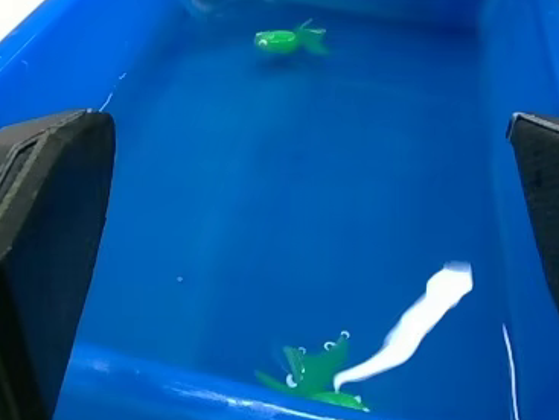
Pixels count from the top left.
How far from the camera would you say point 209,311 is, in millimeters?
Looks like 202mm.

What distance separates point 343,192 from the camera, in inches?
I'd estimate 9.5in.

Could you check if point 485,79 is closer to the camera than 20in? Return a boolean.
true

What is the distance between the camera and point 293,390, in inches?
The depth is 7.2in.

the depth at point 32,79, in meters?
Depth: 0.207m.

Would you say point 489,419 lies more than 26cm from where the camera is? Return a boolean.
false

